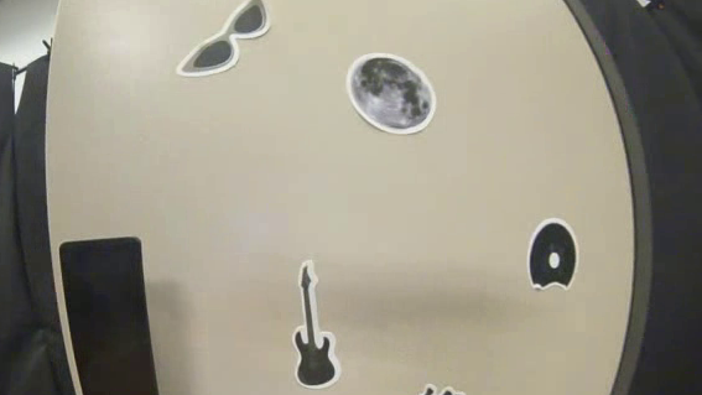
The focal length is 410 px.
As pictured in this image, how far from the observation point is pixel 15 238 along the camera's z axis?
0.680 m

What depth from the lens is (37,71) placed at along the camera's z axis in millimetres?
754

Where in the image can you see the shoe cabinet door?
[328,225]

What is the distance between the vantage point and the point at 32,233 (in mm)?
652

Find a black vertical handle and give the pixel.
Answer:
(112, 360)

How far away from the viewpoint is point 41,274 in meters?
0.628

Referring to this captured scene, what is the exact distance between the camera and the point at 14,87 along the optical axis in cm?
78.6

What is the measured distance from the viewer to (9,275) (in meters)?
0.631

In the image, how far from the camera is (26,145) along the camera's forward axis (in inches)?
27.67

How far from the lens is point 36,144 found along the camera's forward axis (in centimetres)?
69.4
